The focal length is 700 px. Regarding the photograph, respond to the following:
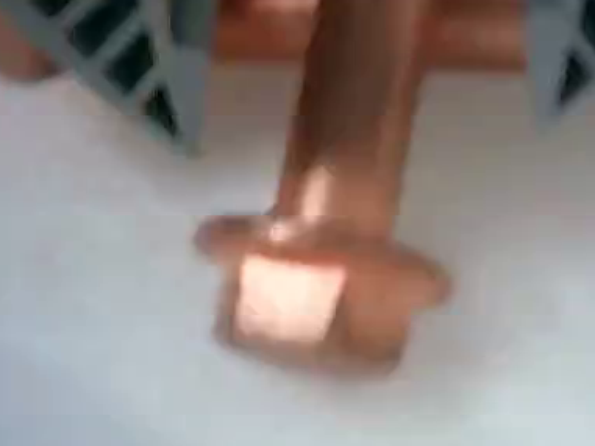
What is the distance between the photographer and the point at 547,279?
150mm

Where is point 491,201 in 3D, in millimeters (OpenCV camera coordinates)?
(39, -4, 145)

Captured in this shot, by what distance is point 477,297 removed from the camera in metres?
0.151

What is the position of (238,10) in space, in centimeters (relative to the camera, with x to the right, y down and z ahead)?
(-1.1, -3.9, 13.1)

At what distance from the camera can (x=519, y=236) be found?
147mm

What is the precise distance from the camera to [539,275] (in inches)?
5.88

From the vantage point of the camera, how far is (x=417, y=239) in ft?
0.487

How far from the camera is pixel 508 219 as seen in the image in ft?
0.479

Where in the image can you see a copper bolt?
(327, 289)

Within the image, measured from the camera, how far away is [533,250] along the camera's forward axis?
0.485 feet

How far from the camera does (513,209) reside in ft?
0.477
